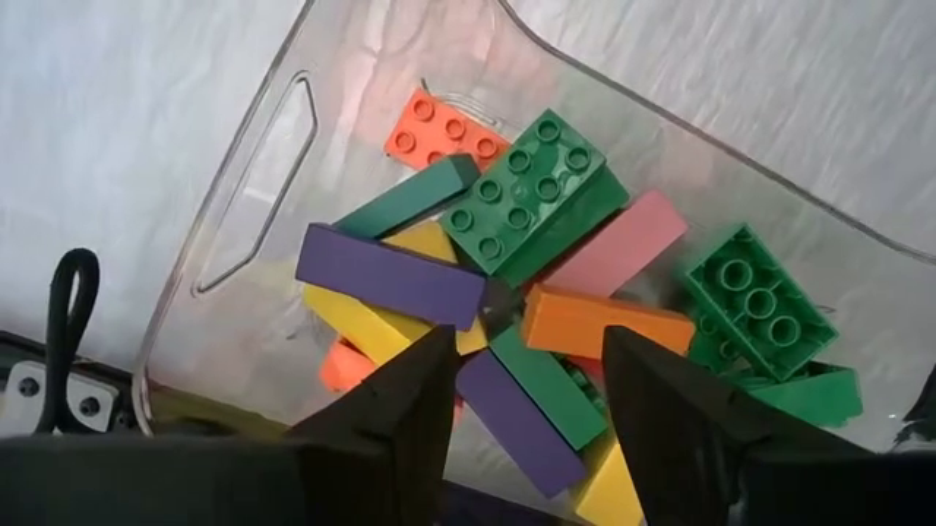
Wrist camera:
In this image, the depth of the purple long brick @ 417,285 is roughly 20cm.
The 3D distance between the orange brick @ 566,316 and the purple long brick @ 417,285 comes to 6cm.
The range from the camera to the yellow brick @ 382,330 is 20cm.
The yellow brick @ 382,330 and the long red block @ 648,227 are 12cm apart.
